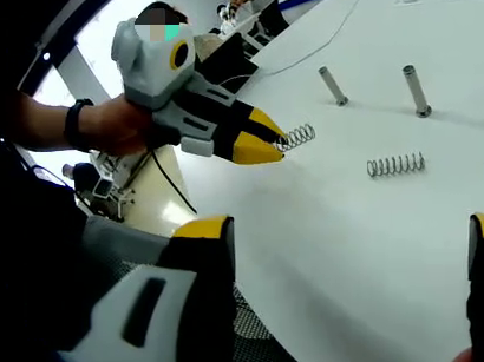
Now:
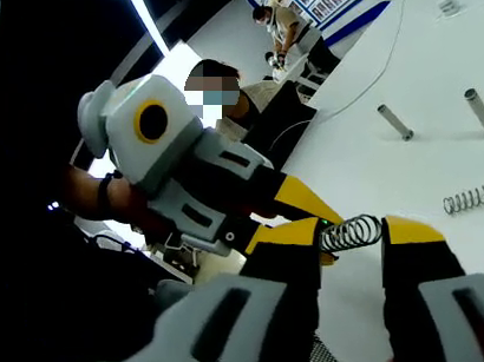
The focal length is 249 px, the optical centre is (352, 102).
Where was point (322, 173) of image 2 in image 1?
hidden
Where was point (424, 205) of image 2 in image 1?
[347, 165]
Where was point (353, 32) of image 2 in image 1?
[309, 1]
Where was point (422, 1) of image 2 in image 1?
out of view
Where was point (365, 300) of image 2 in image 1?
[282, 251]
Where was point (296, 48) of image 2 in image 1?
[250, 6]
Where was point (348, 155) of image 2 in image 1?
[282, 111]
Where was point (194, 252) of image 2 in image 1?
[119, 203]
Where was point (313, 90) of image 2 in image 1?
[256, 49]
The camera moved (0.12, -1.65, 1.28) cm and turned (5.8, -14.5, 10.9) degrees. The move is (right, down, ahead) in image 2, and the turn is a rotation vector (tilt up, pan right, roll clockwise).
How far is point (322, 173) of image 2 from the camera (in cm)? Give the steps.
In image 1: hidden, so can't triangulate
Depth ≈ 41.6 cm
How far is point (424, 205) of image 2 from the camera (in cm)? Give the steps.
In image 1: (347, 165)
Lens distortion: too large to triangulate
Depth ≈ 21.8 cm
